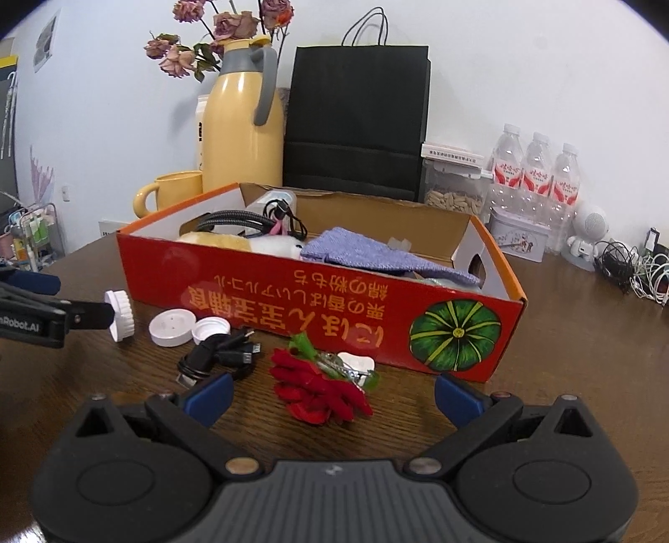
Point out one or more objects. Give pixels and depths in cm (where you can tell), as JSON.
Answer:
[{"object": "red box", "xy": [318, 309], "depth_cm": 20.3}, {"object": "black cable", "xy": [222, 355]}, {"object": "red flower", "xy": [320, 393], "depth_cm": 14.3}]

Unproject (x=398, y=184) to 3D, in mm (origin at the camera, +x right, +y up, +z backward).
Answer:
(108, 199, -495)

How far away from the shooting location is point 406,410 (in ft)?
0.59

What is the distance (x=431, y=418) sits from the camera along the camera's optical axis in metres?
0.18

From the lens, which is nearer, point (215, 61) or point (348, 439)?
point (348, 439)

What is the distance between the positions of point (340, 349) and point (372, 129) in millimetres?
417

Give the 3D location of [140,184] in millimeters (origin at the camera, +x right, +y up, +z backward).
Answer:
(-658, 396, -848)

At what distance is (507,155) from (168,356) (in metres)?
0.60

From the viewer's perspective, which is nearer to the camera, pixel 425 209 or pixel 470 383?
pixel 470 383

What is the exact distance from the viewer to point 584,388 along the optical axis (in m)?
0.20

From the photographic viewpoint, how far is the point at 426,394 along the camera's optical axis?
0.19 m

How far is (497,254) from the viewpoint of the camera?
9.19 inches

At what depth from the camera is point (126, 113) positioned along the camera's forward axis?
28.87 inches

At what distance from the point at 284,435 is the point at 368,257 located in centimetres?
15.0

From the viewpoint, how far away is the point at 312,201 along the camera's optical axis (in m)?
0.40

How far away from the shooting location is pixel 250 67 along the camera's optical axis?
0.37 m

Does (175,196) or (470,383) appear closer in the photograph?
(470,383)

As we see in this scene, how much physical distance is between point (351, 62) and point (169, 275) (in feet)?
1.55
